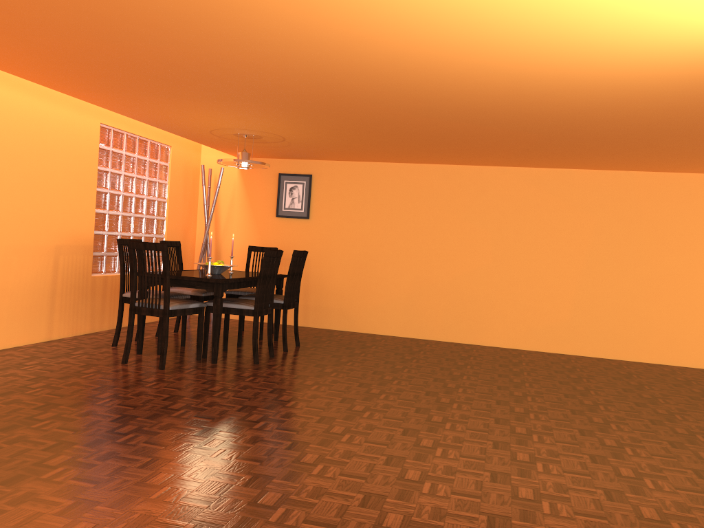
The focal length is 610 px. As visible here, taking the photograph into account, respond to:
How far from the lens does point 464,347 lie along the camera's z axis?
18.5 ft

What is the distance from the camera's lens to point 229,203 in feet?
21.2

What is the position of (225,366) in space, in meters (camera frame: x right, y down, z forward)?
(-0.85, 0.69, 4.10)

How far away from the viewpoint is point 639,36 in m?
2.26

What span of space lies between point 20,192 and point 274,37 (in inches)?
102

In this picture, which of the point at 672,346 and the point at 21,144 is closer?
the point at 21,144

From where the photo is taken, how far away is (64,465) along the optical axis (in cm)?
220

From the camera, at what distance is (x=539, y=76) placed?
9.34 ft

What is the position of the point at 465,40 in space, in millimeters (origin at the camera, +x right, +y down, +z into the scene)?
(451, -892, 2430)

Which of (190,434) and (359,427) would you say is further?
(359,427)

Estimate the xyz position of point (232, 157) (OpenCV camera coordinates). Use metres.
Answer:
(-1.26, -1.13, 6.46)

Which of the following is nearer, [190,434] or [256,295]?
[190,434]

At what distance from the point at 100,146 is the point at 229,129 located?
1.09 meters

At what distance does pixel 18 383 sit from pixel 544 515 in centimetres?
275

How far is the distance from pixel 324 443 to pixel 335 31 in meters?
1.72

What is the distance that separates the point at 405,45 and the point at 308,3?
0.53 m

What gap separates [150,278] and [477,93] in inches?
90.5

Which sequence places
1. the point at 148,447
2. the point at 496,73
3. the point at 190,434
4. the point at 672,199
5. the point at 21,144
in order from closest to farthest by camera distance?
1. the point at 148,447
2. the point at 190,434
3. the point at 496,73
4. the point at 21,144
5. the point at 672,199

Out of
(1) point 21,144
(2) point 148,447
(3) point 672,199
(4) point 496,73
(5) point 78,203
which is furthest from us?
(3) point 672,199

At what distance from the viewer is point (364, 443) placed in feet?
8.84

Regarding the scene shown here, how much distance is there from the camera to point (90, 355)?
13.6 ft

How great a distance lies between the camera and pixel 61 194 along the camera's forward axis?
456cm

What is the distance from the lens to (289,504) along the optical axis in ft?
6.61
